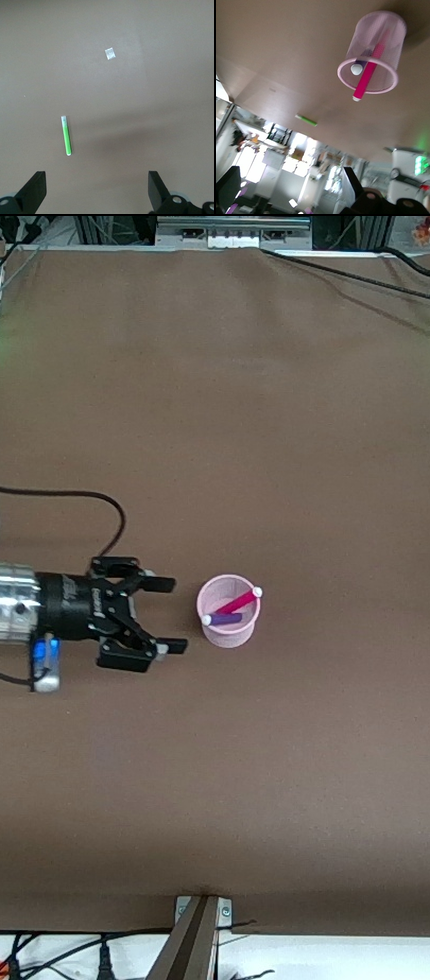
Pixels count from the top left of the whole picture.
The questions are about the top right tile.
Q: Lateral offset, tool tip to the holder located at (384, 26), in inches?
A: 5.2 inches right.
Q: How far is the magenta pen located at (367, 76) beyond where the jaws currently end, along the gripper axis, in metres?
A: It's 0.117 metres.
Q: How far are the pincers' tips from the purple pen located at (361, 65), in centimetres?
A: Distance is 16.6 centimetres.
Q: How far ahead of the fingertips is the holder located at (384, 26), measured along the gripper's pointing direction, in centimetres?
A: Estimated 11.3 centimetres.
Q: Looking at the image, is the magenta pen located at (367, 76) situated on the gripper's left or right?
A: My answer: right.
